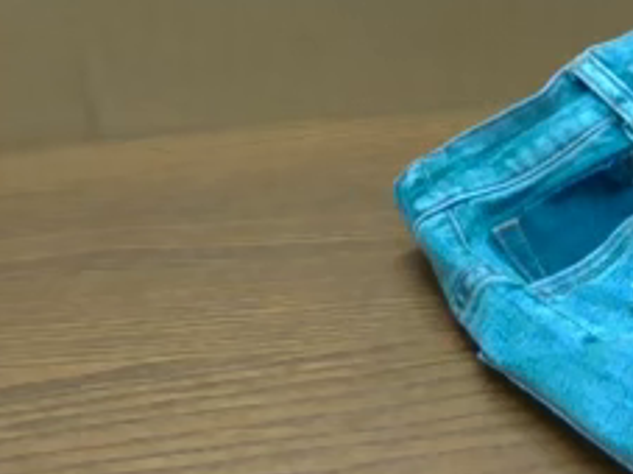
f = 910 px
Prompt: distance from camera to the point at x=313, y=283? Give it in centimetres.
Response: From where the picture was taken, the point at x=313, y=283 is about 46.2 cm away.

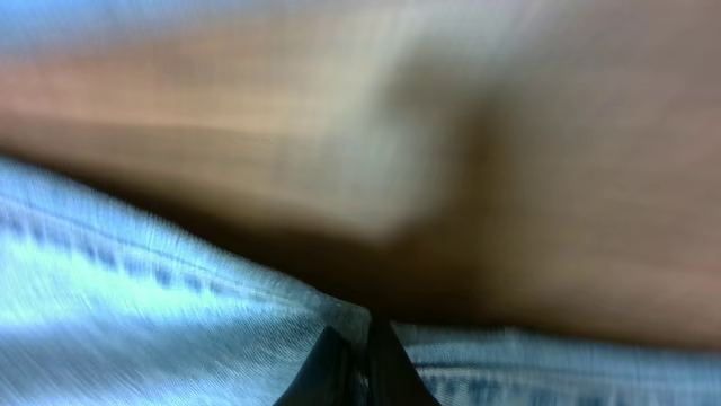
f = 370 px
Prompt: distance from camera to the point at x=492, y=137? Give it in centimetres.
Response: From where the picture was taken, the point at x=492, y=137 is about 9.4 cm away.

